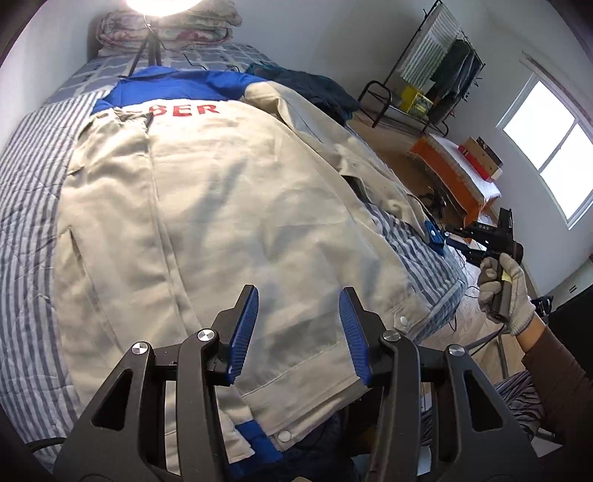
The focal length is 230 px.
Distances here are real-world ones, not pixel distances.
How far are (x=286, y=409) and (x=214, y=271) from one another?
0.155 m

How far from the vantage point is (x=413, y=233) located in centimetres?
42.5

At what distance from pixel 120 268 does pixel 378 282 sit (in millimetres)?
314

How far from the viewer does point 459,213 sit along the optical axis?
4.893 ft

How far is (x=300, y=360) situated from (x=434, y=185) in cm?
192.6

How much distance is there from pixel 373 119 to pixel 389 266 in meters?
2.186

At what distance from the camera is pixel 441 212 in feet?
4.592

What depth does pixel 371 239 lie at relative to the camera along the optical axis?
1.147ft

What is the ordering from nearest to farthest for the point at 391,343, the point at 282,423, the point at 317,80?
the point at 391,343
the point at 282,423
the point at 317,80

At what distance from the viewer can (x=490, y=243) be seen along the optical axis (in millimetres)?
326

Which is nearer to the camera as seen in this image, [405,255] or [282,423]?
[282,423]

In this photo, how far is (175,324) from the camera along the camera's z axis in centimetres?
17.3

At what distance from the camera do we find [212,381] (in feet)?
0.207

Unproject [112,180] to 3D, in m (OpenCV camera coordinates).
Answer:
(-0.239, -0.071, 0.216)

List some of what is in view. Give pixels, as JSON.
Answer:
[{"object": "bed", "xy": [26, 193]}]

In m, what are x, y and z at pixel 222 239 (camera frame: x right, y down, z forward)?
(-0.084, 0.005, 0.248)

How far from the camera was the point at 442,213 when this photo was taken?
4.606ft

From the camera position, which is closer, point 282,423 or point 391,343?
point 391,343
